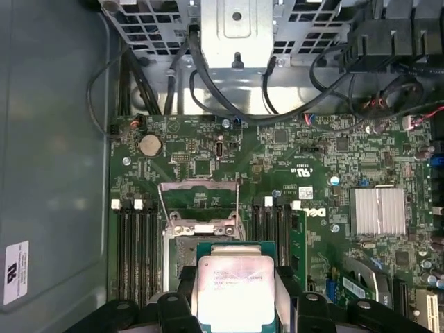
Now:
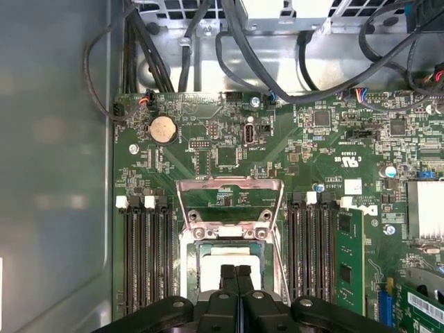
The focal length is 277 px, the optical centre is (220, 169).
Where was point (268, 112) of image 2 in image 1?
[236, 131]
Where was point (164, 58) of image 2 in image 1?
[153, 85]
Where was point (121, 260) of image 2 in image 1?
[114, 252]
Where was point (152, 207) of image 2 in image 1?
[140, 208]
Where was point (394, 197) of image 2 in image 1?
[339, 201]
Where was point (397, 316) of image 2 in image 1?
[337, 297]
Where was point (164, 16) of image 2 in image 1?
[153, 52]
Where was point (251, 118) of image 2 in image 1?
[221, 137]
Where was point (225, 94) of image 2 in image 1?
[202, 116]
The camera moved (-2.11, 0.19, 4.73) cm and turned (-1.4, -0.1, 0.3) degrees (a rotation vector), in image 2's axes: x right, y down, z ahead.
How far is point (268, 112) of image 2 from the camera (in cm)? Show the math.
In image 1: (236, 131)
Lens distortion: small
Corrected for the turn = (236, 131) rotated by (1.4, 0.1, -0.3) degrees = (236, 124)
Disparity in x = 236 − 268 = -32 px
Pixels from centre = 236 − 220 = 16 px
Depth = (focal length × move right − pixels from centre × move ahead) ÷ disparity = (277 × (-2.11) − 16 × 4.73) ÷ (-32) = (-584.47 − 75.68) ÷ (-32) = -660.15 ÷ (-32) = 20.6 cm
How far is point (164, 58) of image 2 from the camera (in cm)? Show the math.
In image 1: (153, 85)
Lens distortion: small
Corrected for the turn = (153, 85) rotated by (1.4, 0.1, -0.3) degrees = (153, 78)
Disparity in y = 78 − 58 = 20 px
Pixels from centre = 78 − 169 = -91 px
Depth = (focal length × move down − pixels from centre × move ahead) ÷ disparity = (277 × 0.19 − (-91) × 4.73) ÷ 20 = (52.63 − (-430.43)) ÷ 20 = 483.06 ÷ 20 = 24.2 cm
